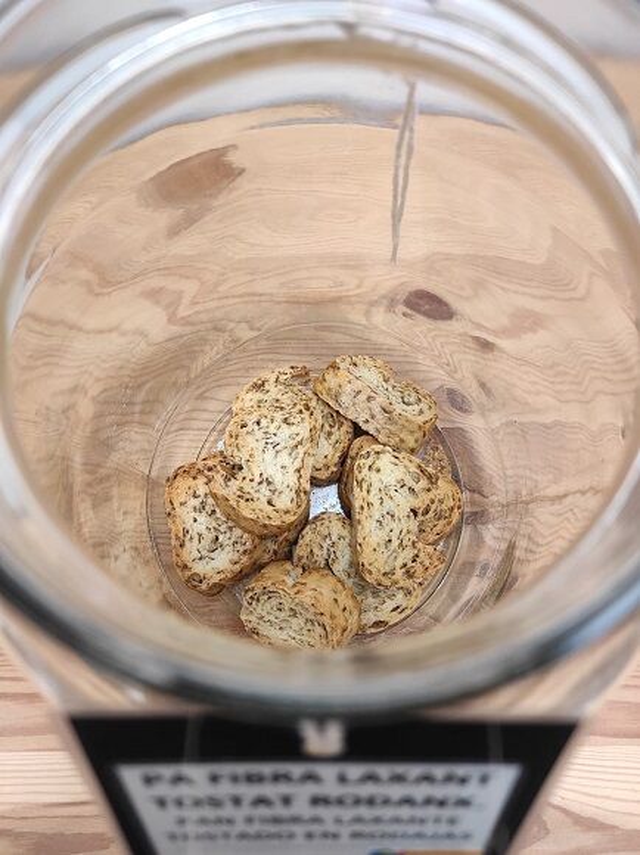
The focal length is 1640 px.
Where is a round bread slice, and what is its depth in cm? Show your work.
Position in the image: (342, 565)
Edges: (304, 529), (410, 613)
Apparent size = sqrt((410 - 304)^2 + (613 - 529)^2) = 135 px
True size: about 5.5 cm
Distance from the camera = focal length * true size / apparent size = 1640 * 5.5 / 135 = 66.8 cm
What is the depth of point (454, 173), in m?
0.669
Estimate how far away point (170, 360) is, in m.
0.704
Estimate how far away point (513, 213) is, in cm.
65.8
